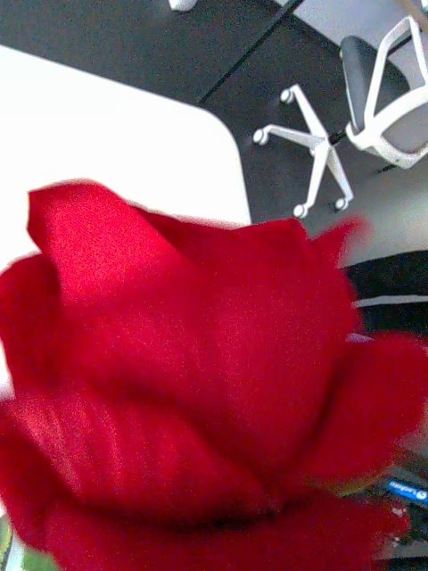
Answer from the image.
lens-to-spot at (52, 162) distance (metres) = 0.3
lens-to-office chair at (374, 108) distance (metres) = 1.3
lens-to-spot at (302, 103) distance (metres) = 1.9
lens-to-spot at (287, 53) distance (metres) = 2.0
